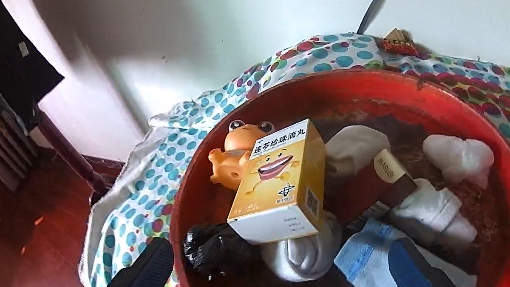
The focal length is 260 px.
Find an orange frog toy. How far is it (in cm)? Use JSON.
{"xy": [228, 163], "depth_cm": 21.4}
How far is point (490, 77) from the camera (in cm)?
30.7
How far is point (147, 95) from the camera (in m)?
0.669
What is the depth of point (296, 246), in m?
0.159
